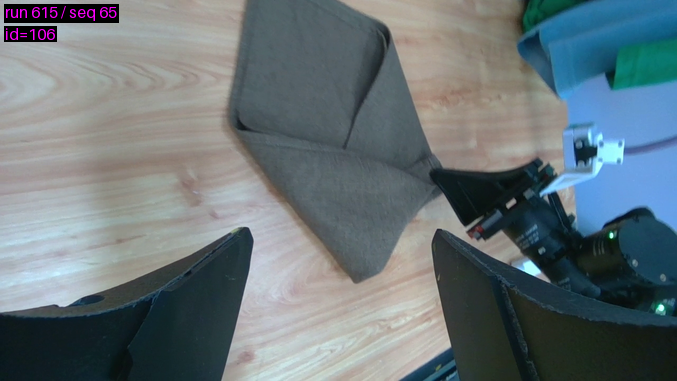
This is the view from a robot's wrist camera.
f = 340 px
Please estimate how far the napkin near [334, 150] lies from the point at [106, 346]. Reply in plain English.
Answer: The direct distance between the napkin near [334, 150] and the point at [106, 346] works out to 33.8 centimetres.
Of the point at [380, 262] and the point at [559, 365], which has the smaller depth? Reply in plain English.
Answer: Weighing the point at [380, 262] against the point at [559, 365] for camera distance, the nearer is the point at [559, 365].
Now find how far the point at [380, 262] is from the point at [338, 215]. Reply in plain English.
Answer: Going straight from the point at [338, 215] to the point at [380, 262] covers 8.3 centimetres.
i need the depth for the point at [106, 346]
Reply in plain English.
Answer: The range from the camera to the point at [106, 346] is 5.8 centimetres.
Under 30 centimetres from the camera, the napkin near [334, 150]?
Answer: No.
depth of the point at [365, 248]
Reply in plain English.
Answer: The point at [365, 248] has a depth from the camera of 39.9 centimetres.
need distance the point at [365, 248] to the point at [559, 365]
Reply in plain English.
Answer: From the point at [365, 248] to the point at [559, 365] it is 33.9 centimetres.
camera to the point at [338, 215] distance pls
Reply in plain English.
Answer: The range from the camera to the point at [338, 215] is 37.9 centimetres.
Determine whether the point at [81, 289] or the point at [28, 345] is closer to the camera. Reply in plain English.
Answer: In the depth comparison of the point at [81, 289] and the point at [28, 345], the closer one is the point at [28, 345].
